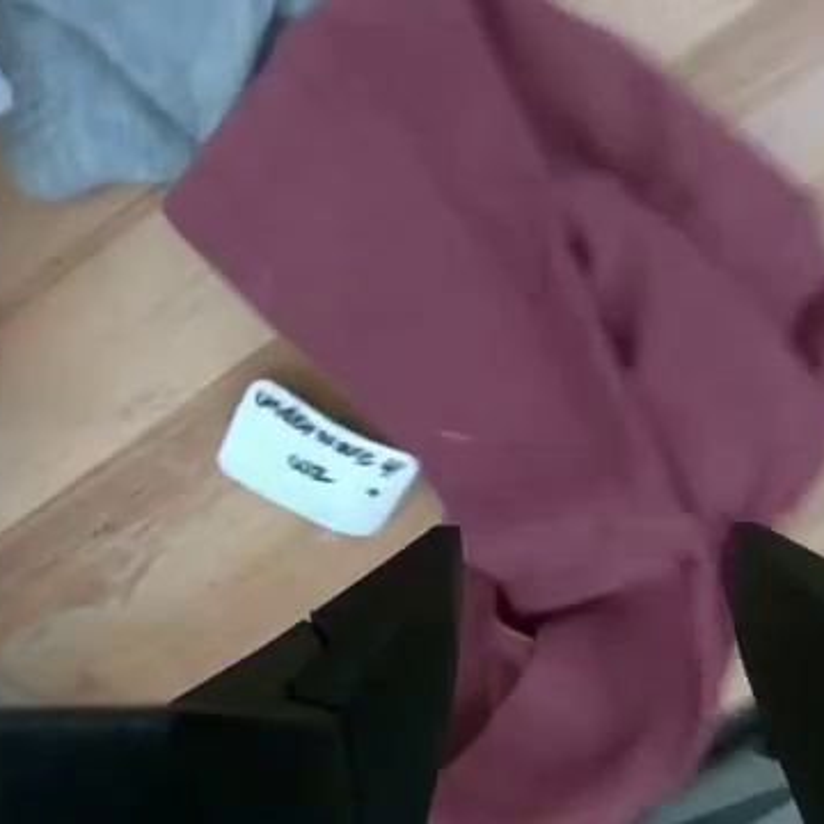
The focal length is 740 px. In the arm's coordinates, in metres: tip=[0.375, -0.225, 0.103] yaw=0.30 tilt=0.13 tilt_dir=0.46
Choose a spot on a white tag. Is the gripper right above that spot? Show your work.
White tag: pixel (314, 458)
Going straight down, the gripper lands at: (520, 394)
Gap right in the image ≈ -0.055 m
Gap up in the image ≈ -0.022 m
Image right, in the arm's axes = (cos(yaw), sin(yaw)) = (cos(0.30), sin(0.30)) = (0.955, 0.296)
Image up, in the arm's axes = (-sin(yaw), cos(yaw)) = (-0.296, 0.955)
Move = gap right × image right + gap up × image up = -0.055 × (0.955, 0.296) + (-0.022) × (-0.296, 0.955) = (-0.046, -0.037) m
Goal = tip + move = (0.375, -0.225) + (-0.046, -0.037) = (0.329, -0.262) m
Length of the move = √((-0.046)² + (-0.037)²) = 0.059 m
Lined up (within 0.02 m)? 0.059 ≥ 0.02, so no
